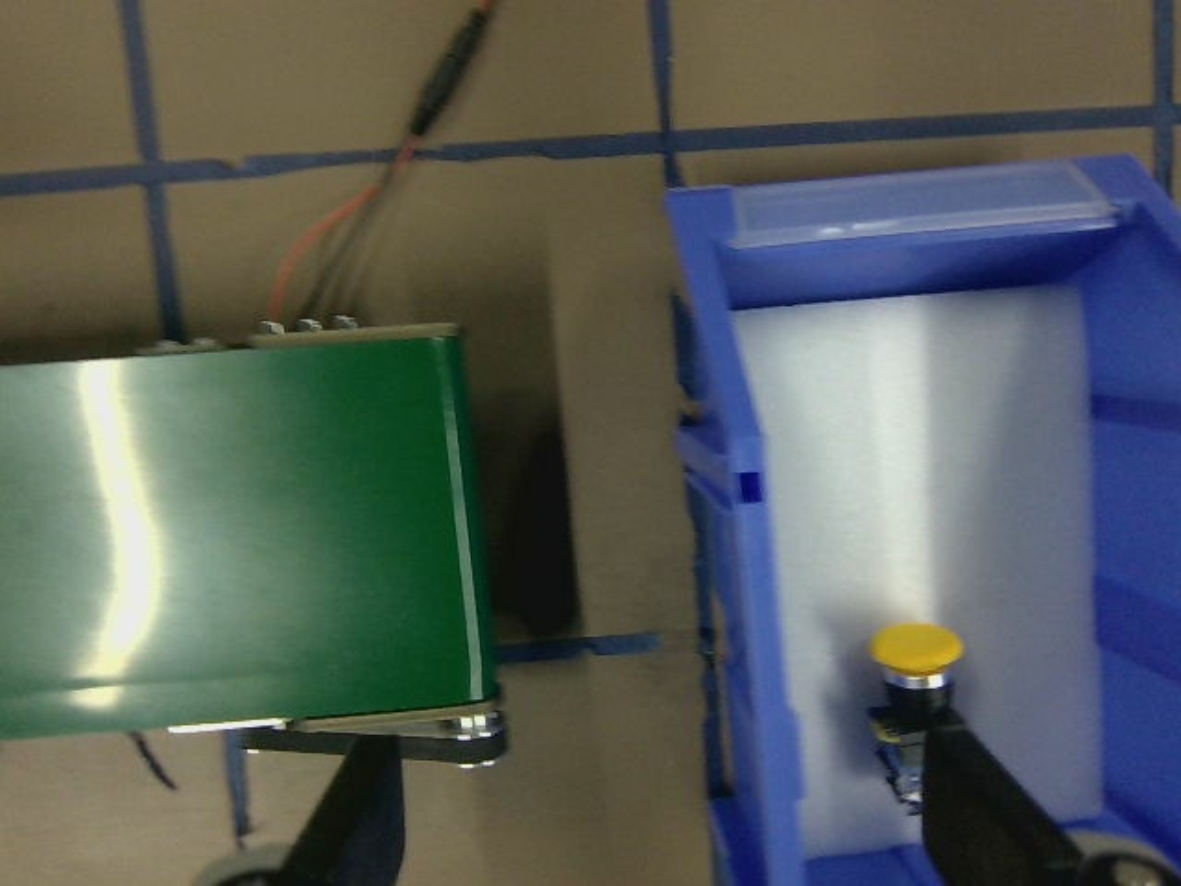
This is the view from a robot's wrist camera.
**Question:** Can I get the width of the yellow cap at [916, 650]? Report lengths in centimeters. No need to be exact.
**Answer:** 4

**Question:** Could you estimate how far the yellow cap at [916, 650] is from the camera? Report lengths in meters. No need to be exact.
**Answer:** 0.38

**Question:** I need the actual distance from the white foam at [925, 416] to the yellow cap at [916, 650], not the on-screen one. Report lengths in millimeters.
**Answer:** 105

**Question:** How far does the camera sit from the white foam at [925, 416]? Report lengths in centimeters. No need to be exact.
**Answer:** 39

